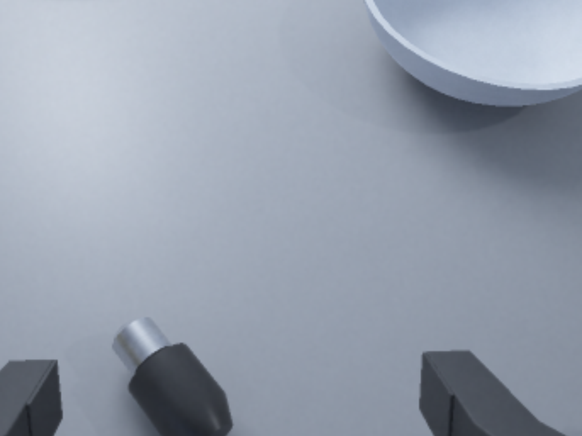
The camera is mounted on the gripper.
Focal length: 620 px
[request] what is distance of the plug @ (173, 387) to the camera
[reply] ~147 mm
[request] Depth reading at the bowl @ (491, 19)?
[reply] ~285 mm
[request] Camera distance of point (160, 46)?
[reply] ~251 mm
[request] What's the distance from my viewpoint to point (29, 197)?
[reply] ~197 mm
